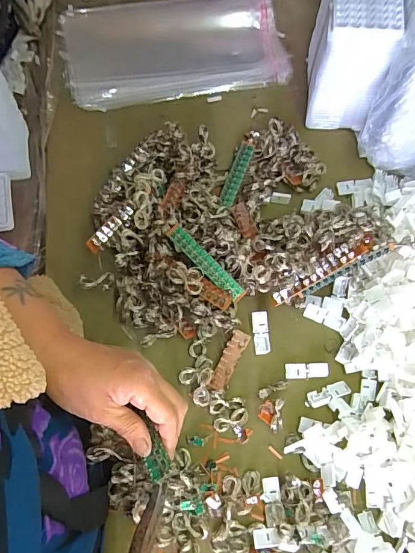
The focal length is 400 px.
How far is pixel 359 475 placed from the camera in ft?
1.42

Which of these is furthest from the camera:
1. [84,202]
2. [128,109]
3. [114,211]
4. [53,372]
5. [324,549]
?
[128,109]

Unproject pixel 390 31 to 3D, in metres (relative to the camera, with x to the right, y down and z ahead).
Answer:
(0.222, -0.287, 0.507)

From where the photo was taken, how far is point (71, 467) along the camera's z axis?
340 mm

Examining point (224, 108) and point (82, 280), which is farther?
point (224, 108)

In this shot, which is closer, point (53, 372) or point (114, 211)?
point (53, 372)

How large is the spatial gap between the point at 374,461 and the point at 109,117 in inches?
24.30

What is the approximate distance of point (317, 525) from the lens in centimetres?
41.5

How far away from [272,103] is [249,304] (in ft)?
1.13

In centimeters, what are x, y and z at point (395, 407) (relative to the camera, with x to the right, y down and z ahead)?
(23.2, 16.2, 45.2)

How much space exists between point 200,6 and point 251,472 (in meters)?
0.71

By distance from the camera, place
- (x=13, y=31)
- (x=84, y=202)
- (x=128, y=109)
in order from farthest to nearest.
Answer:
(x=13, y=31)
(x=128, y=109)
(x=84, y=202)

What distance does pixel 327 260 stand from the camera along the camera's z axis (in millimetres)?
477

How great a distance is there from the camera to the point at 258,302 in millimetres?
524

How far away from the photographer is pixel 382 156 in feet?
1.92

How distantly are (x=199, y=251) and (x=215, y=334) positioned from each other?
0.358ft

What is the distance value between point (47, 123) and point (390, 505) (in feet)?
2.37

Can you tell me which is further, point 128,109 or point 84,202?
point 128,109

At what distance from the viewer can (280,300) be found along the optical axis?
1.578ft

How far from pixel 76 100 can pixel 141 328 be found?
0.39 metres

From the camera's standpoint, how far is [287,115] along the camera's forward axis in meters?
0.67

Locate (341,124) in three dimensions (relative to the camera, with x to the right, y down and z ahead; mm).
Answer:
(208, -227, 636)

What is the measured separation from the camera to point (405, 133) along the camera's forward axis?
20.90 inches
